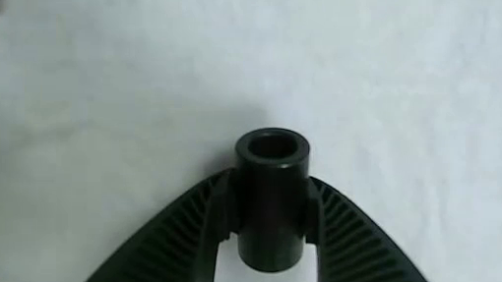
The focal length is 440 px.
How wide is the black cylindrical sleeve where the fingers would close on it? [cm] 1.8 centimetres
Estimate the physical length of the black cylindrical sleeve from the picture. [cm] Probably 4.0 centimetres.
